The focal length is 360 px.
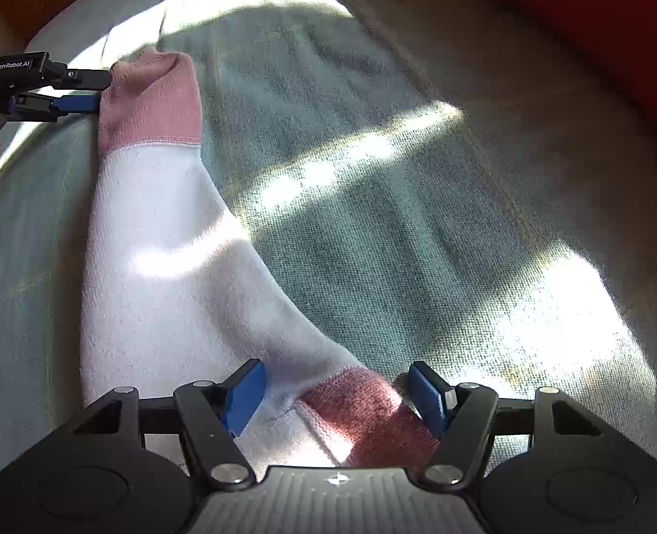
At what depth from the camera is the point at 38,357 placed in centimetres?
18.7

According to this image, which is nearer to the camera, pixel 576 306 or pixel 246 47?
pixel 576 306

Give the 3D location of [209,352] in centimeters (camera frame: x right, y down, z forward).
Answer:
(-5.2, 3.7, 14.9)

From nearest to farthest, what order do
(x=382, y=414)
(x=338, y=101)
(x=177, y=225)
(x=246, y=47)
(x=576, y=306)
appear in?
(x=382, y=414) → (x=576, y=306) → (x=177, y=225) → (x=338, y=101) → (x=246, y=47)

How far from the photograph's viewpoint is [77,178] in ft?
0.810

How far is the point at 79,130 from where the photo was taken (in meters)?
0.276

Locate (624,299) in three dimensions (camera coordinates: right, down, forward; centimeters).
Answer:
(15.7, 1.5, 14.6)

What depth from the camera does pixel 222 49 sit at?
28.2cm

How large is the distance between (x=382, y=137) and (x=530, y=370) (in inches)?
6.13

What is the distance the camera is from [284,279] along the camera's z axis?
183mm

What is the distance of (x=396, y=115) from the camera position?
218mm

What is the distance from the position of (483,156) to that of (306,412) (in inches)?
6.69

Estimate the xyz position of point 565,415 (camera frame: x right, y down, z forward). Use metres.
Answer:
(0.061, 0.038, 0.074)

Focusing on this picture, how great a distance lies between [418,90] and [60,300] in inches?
11.22

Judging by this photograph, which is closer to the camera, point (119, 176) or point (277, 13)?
point (119, 176)

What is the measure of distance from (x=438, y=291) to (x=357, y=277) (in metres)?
0.040

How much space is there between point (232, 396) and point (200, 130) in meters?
0.192

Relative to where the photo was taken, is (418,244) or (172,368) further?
(418,244)

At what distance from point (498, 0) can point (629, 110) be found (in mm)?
174

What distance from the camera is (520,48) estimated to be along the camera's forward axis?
0.229 meters

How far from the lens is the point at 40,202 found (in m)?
0.248

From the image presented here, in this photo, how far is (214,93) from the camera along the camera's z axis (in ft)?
0.832

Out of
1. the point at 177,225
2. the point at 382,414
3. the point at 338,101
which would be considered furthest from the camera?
the point at 338,101
